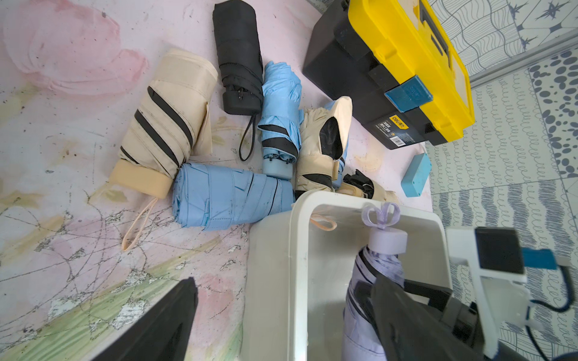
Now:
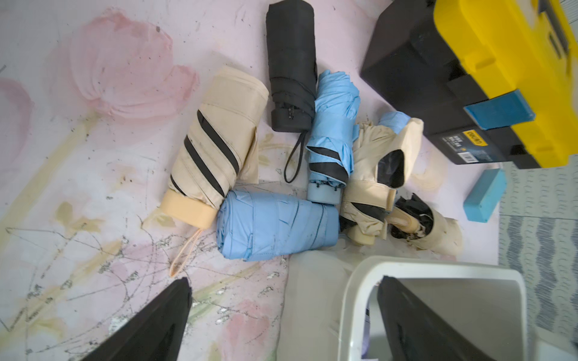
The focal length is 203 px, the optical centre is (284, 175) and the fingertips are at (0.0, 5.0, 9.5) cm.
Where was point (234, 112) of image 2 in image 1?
[184, 86]
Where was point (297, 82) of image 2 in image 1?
[244, 67]
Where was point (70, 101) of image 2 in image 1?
[2, 73]
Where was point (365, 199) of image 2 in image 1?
[313, 169]
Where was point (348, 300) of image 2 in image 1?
[292, 220]
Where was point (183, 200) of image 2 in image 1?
[135, 168]
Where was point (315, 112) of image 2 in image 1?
[263, 95]
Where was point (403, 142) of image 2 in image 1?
[336, 111]
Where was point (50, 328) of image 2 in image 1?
out of view
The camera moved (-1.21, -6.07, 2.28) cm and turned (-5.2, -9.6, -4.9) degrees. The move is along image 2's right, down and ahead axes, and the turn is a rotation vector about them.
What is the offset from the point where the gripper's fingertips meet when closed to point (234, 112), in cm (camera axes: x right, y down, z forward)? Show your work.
Same point in image 1: (184, 86)
Lens distortion: small
Without the rotation = (184, 86) rotated by (5.2, 9.6, 4.9) degrees = (228, 63)
Parallax in y = 63 - 112 = -49 px
Pixels from centre = 63 - 175 = -112 px
Depth = (focal length * move down - pixels from centre * move ahead) / parallax = (203 * (-6.07) - (-112) * 2.28) / (-49) = (-1232.21 - (-255.36)) / (-49) = -976.85 / (-49) = 19.9 cm
Right of the camera: about -4.9 cm
Down from the camera: about -5.8 cm
Offset = (right, down, depth) - fingertips = (-4.9, -5.8, 19.9) - (0.0, 5.0, 9.5) = (-4.9, -10.8, 10.4) cm
Between the fingers? no
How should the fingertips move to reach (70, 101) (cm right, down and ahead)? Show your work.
Same point in image 1: (2, 73)
Lens distortion: small
Without the rotation = (2, 73) rotated by (5.2, 9.6, 4.9) degrees = (82, 51)
Parallax in y = 51 - 101 = -50 px
Pixels from centre = 51 - 175 = -124 px
Depth = (focal length * move down - pixels from centre * move ahead) / parallax = (203 * (-6.07) - (-124) * 2.28) / (-50) = (-1232.21 - (-282.72)) / (-50) = -949.49 / (-50) = 19.0 cm
Right of the camera: about -20.1 cm
Down from the camera: about -6.5 cm
Offset = (right, down, depth) - fingertips = (-20.1, -6.5, 19.0) - (0.0, 5.0, 9.5) = (-20.1, -11.5, 9.5) cm
Between the fingers? no
